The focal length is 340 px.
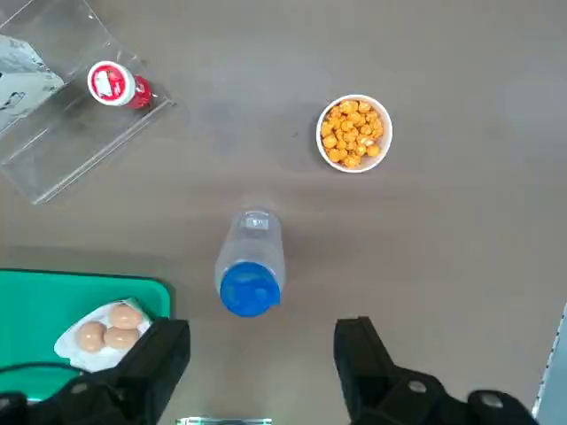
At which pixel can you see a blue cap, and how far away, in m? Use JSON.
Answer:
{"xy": [251, 289], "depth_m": 0.370}

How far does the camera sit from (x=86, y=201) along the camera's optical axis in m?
0.59

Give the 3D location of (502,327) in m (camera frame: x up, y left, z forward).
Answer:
(-0.225, -0.438, 0.686)

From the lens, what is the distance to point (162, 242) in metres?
0.61

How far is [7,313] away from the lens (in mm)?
620

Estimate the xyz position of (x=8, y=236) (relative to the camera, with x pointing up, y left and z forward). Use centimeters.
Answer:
(-3.6, 48.7, 59.5)

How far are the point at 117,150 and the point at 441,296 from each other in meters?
0.65

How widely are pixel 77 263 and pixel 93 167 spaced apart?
0.586ft

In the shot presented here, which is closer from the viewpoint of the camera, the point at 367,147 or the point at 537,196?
the point at 367,147

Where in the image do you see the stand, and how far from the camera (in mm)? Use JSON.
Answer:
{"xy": [62, 155], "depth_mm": 567}

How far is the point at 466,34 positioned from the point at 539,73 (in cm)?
14.6

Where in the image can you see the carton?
[17, 75]

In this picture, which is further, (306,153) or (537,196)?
(537,196)

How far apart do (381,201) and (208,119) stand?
33.1 cm

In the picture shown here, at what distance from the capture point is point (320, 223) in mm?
618

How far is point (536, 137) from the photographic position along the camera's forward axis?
600 millimetres

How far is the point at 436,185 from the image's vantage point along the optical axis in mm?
611

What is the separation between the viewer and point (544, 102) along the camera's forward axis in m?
0.59

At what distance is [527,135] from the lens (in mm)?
598

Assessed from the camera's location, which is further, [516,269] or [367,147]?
[516,269]
